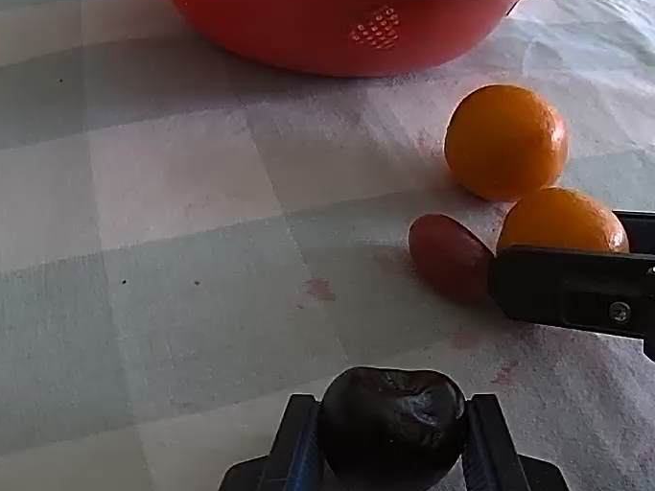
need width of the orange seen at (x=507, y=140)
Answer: I'd estimate 4.0 centimeters.
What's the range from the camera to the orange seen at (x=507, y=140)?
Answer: It's roughly 17.6 centimeters from the lens.
